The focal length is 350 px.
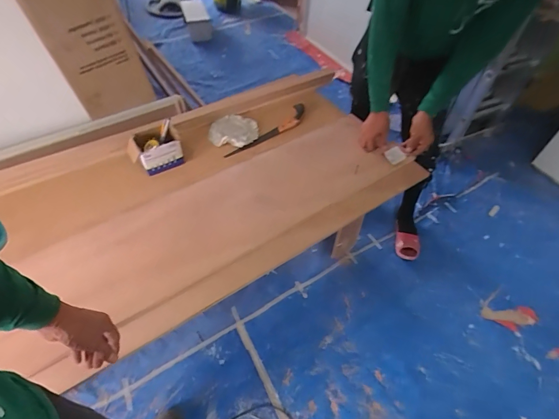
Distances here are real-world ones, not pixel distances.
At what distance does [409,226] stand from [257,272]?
1078 mm

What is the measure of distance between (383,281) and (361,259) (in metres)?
0.145

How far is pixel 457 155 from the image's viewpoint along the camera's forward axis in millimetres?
2287

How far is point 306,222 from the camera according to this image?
985 mm

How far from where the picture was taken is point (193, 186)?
110.1cm

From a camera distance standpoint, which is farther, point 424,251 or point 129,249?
point 424,251

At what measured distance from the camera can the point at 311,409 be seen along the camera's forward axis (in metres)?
1.287

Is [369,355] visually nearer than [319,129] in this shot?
No

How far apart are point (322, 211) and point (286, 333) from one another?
693mm

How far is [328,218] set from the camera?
0.993m

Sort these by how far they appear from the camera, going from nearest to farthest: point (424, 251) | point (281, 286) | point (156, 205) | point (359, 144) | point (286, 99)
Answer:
point (156, 205), point (359, 144), point (286, 99), point (281, 286), point (424, 251)

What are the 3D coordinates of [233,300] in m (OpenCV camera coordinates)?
(-0.193, 0.380, 1.470)

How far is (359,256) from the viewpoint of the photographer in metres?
1.702

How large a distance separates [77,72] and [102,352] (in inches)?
39.18

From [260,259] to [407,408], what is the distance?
89.2 cm

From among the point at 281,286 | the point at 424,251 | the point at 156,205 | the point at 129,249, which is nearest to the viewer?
the point at 129,249

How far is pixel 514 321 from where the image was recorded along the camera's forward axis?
153.7 centimetres

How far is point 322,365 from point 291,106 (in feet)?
3.356

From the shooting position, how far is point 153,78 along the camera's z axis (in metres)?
1.730

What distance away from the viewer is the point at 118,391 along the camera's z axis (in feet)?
4.214

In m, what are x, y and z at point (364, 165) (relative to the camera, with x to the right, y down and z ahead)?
(0.274, -0.142, 1.136)

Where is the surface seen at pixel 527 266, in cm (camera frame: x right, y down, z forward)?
(123.9, 28.6, 175.3)

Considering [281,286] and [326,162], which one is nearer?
[326,162]
